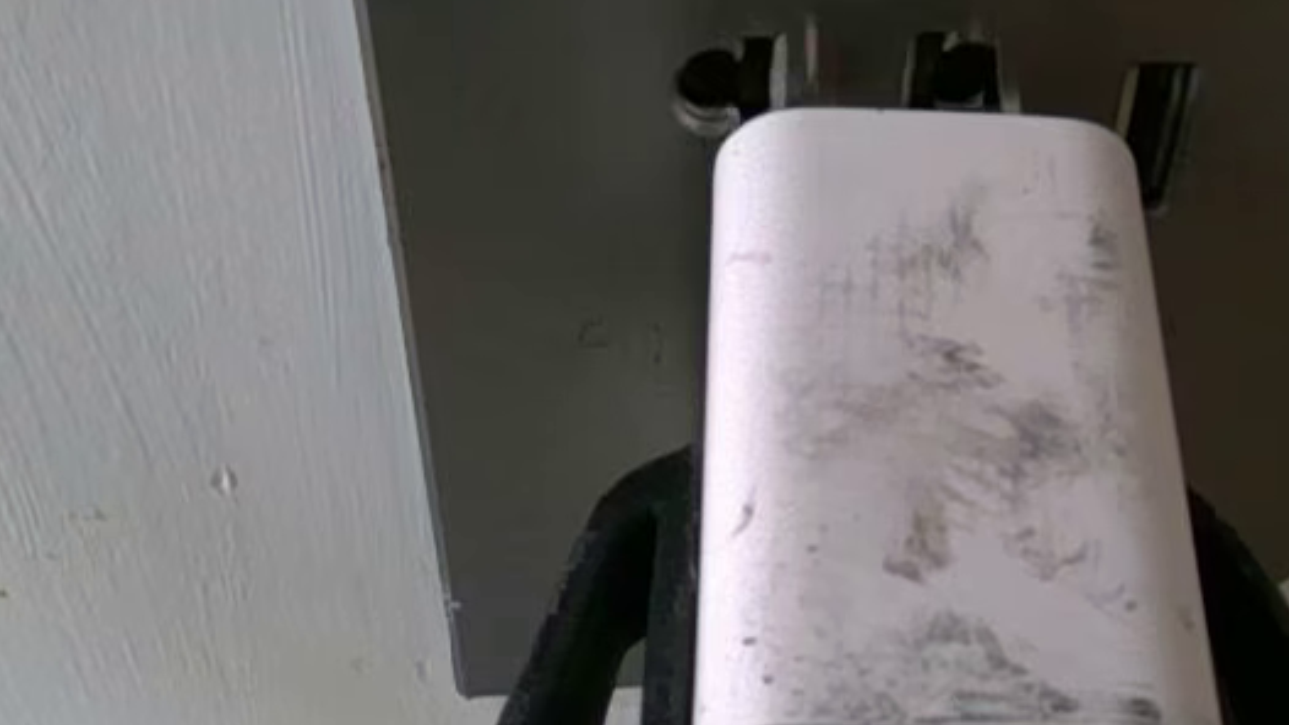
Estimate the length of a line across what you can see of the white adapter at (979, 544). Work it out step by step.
True size ~ 3.0 cm
Endpoints: (699, 587), (1186, 513)
Apparent size = sqrt((1186 - 699)**2 + (587 - 513)**2) = 493 px
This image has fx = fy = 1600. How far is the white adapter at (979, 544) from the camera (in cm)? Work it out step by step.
Depth = focal length * true size / apparent size = 1600 * 3.0 / 493 = 9.7 cm
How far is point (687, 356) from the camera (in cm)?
14.0
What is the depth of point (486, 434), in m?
0.144
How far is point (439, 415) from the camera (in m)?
0.142
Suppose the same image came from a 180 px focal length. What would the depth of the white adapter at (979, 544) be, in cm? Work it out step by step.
Depth = focal length * true size / apparent size = 180 * 3.0 / 493 = 1.1 cm
